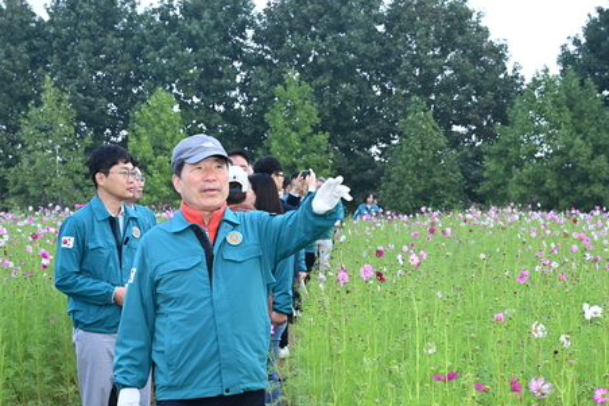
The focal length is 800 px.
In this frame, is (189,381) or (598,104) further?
(598,104)

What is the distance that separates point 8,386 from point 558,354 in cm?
360

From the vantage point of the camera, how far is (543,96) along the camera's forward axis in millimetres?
37218

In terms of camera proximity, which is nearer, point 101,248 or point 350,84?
point 101,248

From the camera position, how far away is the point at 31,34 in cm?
4834

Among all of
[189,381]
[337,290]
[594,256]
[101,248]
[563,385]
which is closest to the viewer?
[189,381]

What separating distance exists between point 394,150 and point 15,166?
20014 millimetres

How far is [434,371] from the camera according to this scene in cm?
444

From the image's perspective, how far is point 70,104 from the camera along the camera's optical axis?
147 feet

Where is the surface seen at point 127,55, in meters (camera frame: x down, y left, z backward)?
(-8.27, 10.00, -45.89)

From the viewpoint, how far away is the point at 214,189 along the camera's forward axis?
10.4ft

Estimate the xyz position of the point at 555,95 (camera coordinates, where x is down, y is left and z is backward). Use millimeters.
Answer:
(-5066, -11820, -37518)

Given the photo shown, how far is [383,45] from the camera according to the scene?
146 ft

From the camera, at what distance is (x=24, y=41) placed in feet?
158

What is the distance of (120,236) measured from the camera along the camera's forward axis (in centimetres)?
498

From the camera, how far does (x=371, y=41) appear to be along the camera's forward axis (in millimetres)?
44304

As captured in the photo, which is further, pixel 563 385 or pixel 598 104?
pixel 598 104

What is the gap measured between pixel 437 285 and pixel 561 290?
125 cm

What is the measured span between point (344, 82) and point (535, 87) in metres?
10.6

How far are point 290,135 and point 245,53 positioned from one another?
856 centimetres

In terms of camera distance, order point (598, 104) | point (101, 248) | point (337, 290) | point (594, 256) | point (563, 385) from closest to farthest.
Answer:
point (563, 385)
point (101, 248)
point (337, 290)
point (594, 256)
point (598, 104)

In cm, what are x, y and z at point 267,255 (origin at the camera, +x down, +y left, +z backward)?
(22, 15, -326)

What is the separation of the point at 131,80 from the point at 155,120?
25.5 ft
